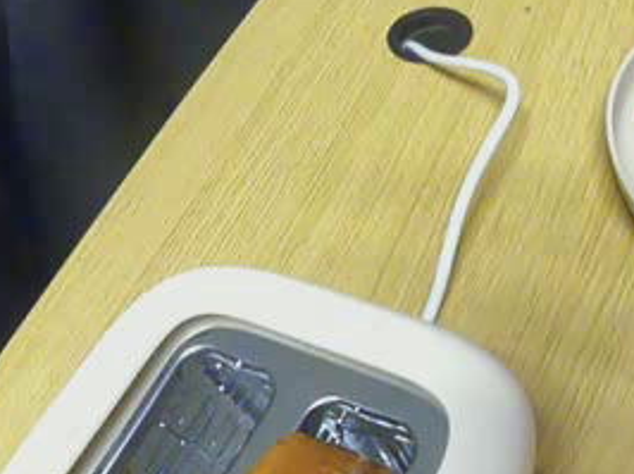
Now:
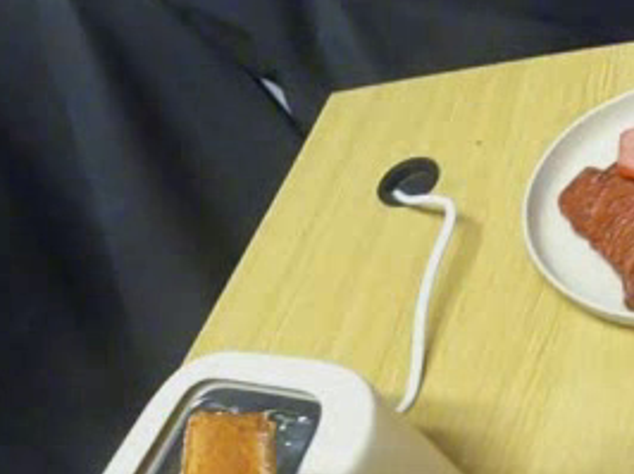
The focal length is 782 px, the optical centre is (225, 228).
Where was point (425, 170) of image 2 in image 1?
[450, 24]
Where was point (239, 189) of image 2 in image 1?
out of view
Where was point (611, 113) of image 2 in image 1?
out of view
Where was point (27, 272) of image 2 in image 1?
out of view
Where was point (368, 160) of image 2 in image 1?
out of view
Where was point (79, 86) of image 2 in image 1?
out of view
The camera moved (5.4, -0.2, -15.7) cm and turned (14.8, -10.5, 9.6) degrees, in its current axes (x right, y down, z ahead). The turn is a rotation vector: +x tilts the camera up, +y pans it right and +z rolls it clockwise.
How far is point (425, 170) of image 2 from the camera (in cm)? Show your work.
Same point in image 1: (450, 24)
Lens distortion: too large to triangulate
Depth ≈ 62.6 cm
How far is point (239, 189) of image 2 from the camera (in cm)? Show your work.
Same point in image 1: out of view, so can't triangulate
Depth ≈ 108.2 cm
